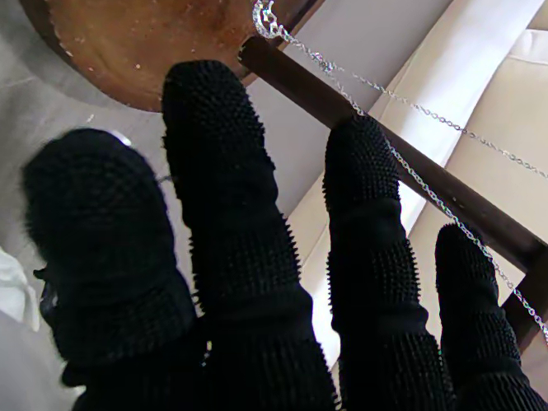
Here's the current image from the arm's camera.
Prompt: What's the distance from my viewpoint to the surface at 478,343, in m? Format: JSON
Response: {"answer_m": 0.092}

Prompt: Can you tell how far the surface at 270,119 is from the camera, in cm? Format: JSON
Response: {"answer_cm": 28.4}

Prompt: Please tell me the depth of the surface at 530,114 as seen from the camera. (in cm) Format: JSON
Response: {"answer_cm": 36.0}

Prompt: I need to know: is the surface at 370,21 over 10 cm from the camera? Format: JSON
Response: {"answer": true}

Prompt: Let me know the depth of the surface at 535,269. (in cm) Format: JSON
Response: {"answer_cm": 14.9}

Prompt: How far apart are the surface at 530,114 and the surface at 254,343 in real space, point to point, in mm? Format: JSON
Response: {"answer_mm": 379}

